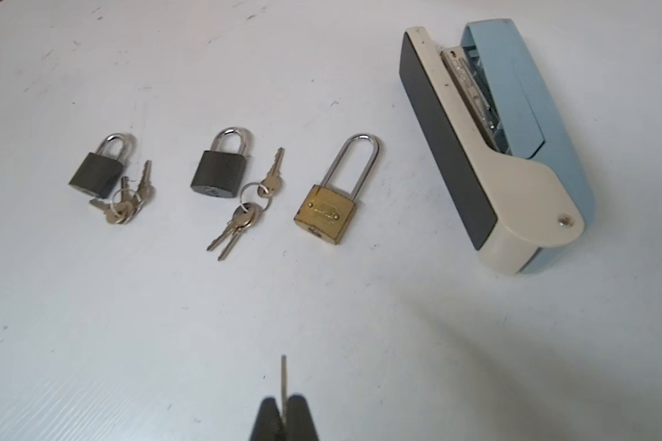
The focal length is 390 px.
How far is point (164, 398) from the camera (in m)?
0.214
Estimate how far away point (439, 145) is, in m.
0.230
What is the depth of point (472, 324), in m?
0.198
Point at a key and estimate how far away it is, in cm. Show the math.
Position in the image: (254, 208)
Edge pixels: (222, 260), (255, 203)
Span in pixels = sqrt((255 - 222)^2 + (260 - 203)^2) = 66 px
Actual span: about 4.0 cm
Distance from the camera = focal length * actual span / span in pixels = 390 * 4.0 / 66 = 23.6 cm
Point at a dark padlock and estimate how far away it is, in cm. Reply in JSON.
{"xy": [219, 174], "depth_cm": 26.2}
